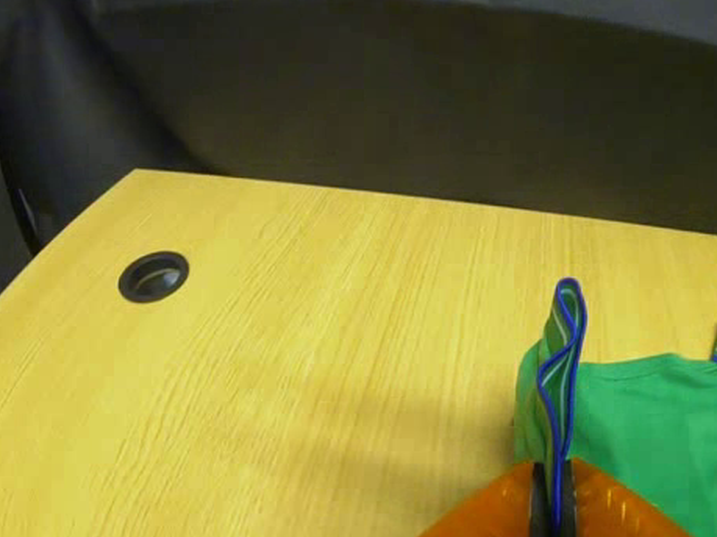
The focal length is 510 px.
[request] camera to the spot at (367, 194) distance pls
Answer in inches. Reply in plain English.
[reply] Along the camera's viewing axis, the spot at (367, 194) is 16.2 in out.
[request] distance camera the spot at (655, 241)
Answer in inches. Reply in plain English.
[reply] Along the camera's viewing axis, the spot at (655, 241) is 12.9 in out.
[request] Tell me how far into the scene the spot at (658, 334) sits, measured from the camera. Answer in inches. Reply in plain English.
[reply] As far as I can tell, the spot at (658, 334) is 10.1 in from the camera.
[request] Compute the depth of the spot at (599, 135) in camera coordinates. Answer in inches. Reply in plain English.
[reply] From the lens, the spot at (599, 135) is about 12.1 in away.
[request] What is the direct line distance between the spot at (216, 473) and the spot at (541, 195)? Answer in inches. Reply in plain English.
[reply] The segment joining the spot at (216, 473) and the spot at (541, 195) has a length of 12.3 in.
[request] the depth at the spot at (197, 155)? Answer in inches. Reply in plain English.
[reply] From the viewpoint of this photo, the spot at (197, 155) is 17.6 in away.
